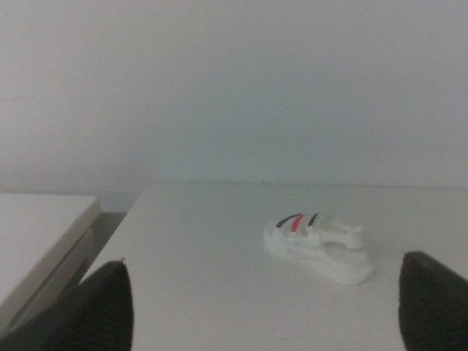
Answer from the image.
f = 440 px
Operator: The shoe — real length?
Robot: About 4.6 in
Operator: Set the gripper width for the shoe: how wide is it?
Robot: About 2.5 in
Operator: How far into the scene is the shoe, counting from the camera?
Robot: About 18.6 in
